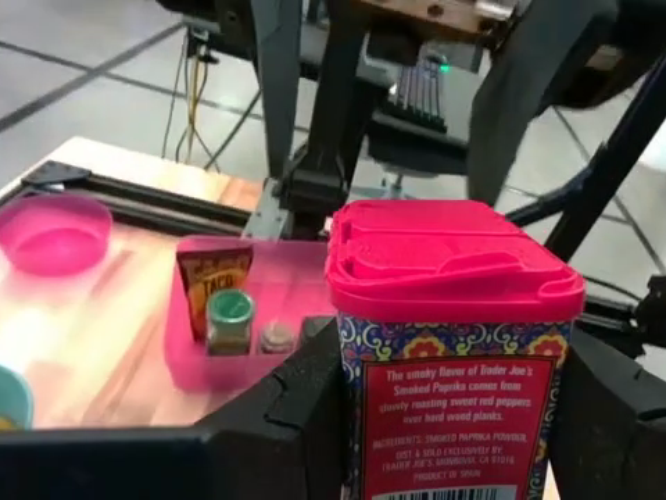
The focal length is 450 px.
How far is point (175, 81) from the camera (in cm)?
285.5
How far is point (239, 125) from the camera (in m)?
2.604
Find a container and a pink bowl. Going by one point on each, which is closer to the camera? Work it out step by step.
Container: at (457, 297), depth ≈ 7.3 cm
Pink bowl: at (50, 229), depth ≈ 57.3 cm
Depths: 7.3 < 57.3
Closer to the camera: container
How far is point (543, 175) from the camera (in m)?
3.339
